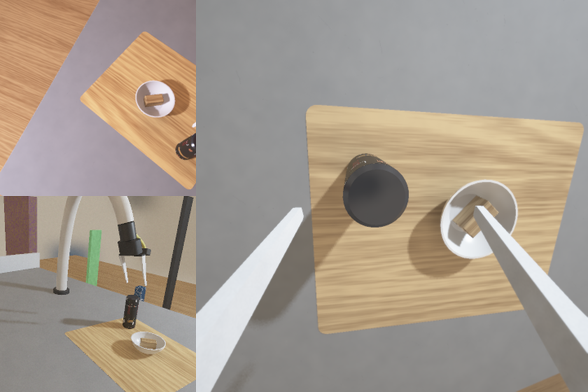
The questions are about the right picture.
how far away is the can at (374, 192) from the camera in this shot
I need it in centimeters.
About 16.4 centimeters from the camera.
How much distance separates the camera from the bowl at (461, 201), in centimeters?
Roughly 32.7 centimeters from the viewpoint.
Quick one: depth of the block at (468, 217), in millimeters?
The camera is 307 millimeters from the block at (468, 217).
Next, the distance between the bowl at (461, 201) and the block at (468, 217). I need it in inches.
The distance is about 1.2 inches.
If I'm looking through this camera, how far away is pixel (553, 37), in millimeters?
294 millimeters or so.
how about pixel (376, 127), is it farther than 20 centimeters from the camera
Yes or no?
yes
